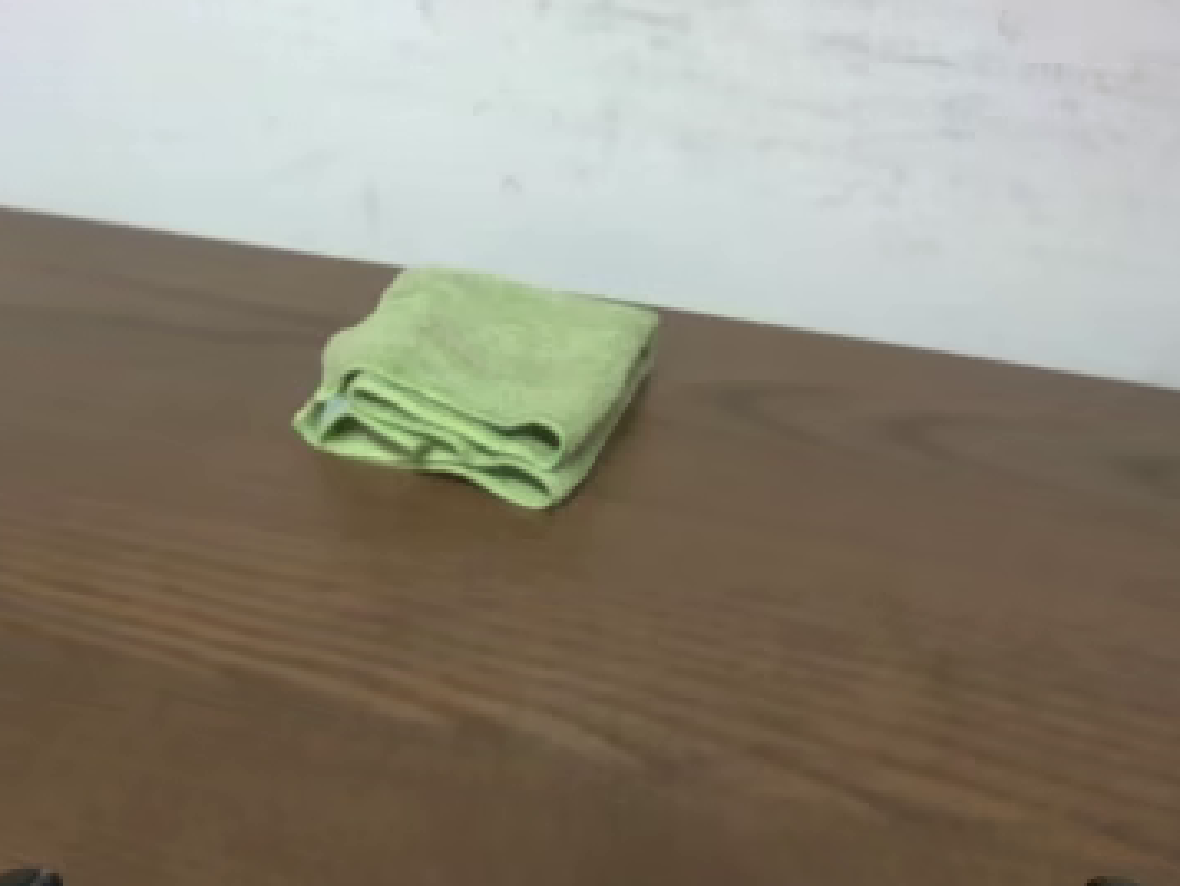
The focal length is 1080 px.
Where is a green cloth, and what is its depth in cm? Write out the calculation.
Location: (490, 368)
Edges: (330, 339), (618, 416)
Size in pixels = sqrt((618 - 330)^2 + (416 - 339)^2) = 298 px
Real size: about 13.0 cm
Depth = focal length * real size / size in pixels = 1080 * 13.0 / 298 = 47.1 cm
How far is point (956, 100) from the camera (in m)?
0.559
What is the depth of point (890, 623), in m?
0.395
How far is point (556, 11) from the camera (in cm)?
58.1
